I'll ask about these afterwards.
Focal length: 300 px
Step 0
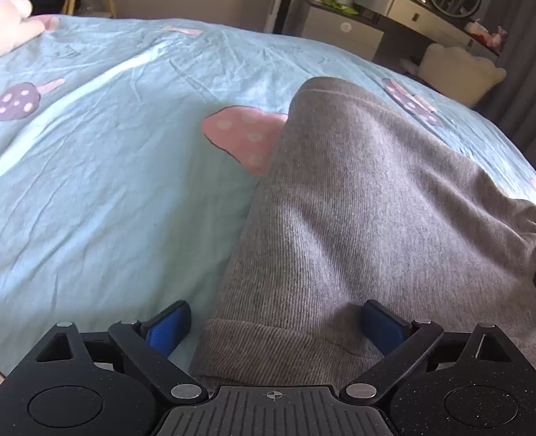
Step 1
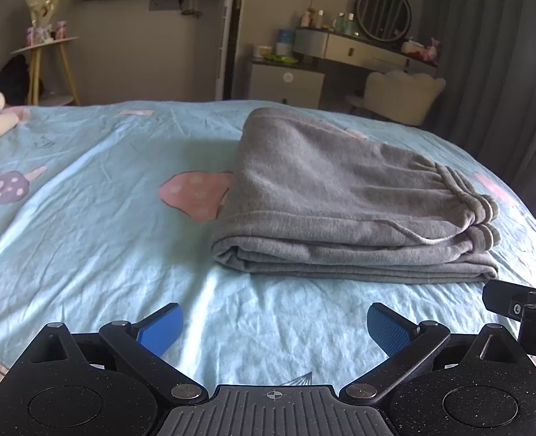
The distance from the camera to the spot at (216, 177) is 37.9 centimetres.
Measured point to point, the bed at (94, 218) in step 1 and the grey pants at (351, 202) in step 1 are 28.0 centimetres apart.
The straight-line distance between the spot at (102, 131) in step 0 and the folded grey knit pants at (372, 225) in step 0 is 23.3 centimetres.
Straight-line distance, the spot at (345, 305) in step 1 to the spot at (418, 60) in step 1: 183.4 centimetres.
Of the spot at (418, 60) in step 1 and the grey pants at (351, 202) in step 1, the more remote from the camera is the spot at (418, 60) in step 1.
